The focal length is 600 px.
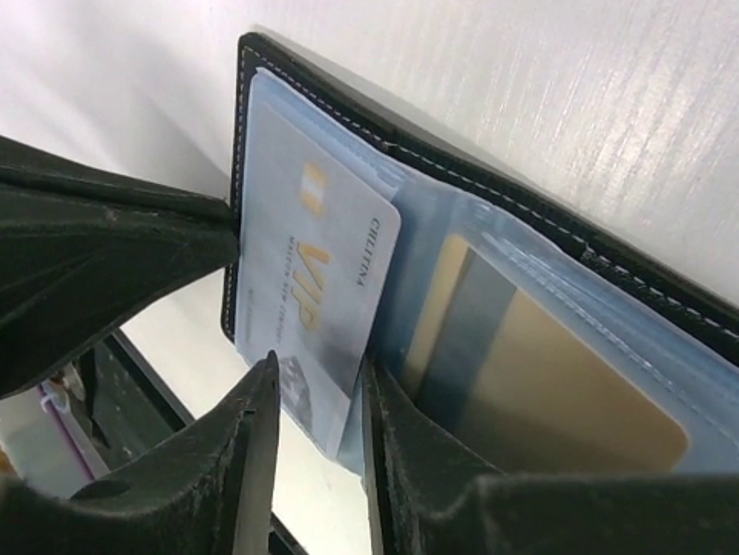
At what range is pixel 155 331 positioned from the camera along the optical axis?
0.868ft

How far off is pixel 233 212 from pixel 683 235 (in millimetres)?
118

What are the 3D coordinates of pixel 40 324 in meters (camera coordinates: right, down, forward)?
(-0.092, 0.013, 0.163)

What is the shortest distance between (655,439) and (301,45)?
110 mm

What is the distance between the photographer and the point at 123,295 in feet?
0.55

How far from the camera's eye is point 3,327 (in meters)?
0.16

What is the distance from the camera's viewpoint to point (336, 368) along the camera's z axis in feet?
0.50

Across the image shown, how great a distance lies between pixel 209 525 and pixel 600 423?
67 millimetres

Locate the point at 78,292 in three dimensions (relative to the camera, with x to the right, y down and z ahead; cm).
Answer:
(-7.9, 0.4, 16.0)

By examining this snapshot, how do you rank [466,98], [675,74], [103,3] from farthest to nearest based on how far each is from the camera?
[103,3] > [466,98] > [675,74]

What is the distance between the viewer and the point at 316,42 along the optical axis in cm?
13.6

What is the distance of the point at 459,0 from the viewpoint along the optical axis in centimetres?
10.8

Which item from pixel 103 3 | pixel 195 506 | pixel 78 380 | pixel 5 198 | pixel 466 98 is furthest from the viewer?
pixel 78 380

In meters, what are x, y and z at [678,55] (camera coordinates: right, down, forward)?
(0.043, -0.031, 0.087)

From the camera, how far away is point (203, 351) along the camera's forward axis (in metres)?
0.23

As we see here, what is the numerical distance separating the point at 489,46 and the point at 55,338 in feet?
0.45

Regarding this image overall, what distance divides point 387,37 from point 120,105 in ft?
0.45

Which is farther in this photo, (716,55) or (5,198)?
(5,198)

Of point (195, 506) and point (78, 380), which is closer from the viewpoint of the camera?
point (195, 506)

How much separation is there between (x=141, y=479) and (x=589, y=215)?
0.08 meters

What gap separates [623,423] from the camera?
10.0 centimetres

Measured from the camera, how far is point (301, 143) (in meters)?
0.14
